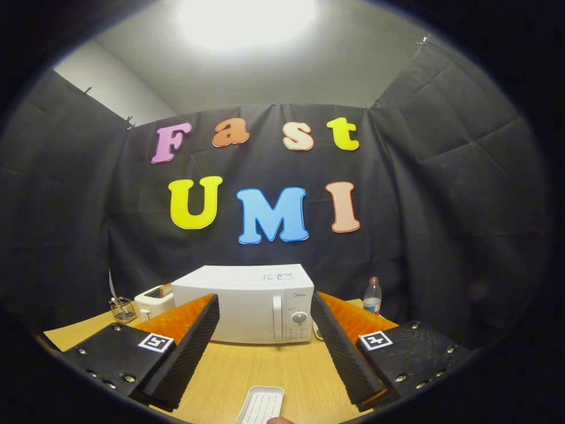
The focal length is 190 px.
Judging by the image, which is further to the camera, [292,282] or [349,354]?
[292,282]

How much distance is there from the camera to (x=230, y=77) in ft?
6.19

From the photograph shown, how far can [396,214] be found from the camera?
0.87 m

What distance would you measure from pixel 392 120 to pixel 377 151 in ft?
0.83

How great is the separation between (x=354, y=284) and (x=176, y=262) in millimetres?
900

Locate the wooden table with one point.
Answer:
[233, 370]

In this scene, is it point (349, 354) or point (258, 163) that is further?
point (258, 163)

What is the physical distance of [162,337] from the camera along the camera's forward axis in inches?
2.36

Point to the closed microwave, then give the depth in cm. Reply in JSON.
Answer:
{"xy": [244, 304], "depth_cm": 43.4}

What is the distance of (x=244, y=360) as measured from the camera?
360 millimetres

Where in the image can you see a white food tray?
[260, 405]

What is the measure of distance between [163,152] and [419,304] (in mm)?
1659

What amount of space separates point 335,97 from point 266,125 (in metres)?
1.74

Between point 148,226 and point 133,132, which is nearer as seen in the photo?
point 148,226

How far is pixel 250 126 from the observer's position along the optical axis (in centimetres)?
106.9

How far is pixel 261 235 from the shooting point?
35.56 inches

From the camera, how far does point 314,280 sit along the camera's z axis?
2.811ft

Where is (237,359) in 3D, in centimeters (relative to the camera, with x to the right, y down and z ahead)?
(-11.2, 46.0, 36.3)

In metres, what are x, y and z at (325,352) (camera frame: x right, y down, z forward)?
(0.130, 0.440, 0.385)

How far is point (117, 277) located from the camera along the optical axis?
77.0 centimetres
